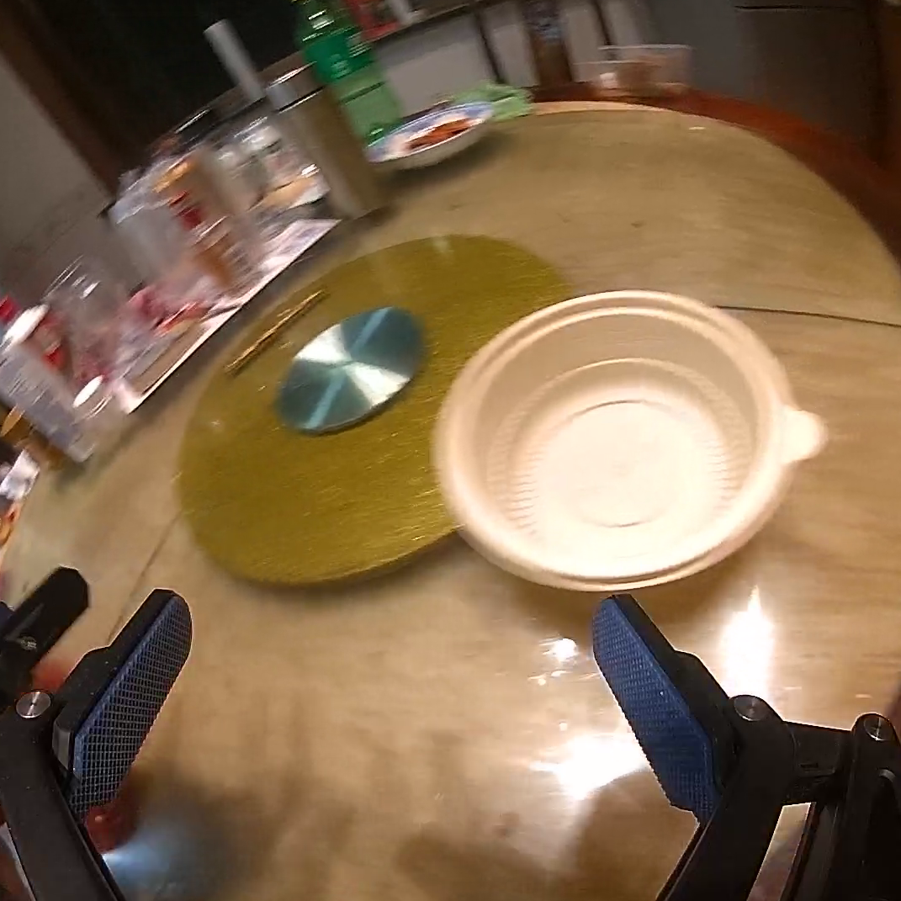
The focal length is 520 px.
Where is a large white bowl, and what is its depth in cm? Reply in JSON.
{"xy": [619, 437], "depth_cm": 22.7}
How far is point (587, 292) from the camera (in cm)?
33.7
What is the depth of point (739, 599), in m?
0.187
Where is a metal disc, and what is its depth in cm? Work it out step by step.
Pixel: (357, 365)
Opposite edges: (278, 411), (420, 332)
Apparent size = sqrt((420 - 278)**2 + (411 - 332)**2) = 162 px
Real size ~ 11.6 cm
Distance from the camera = focal length * real size / apparent size = 520 * 11.6 / 162 = 37.2 cm
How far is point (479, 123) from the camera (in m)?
0.511
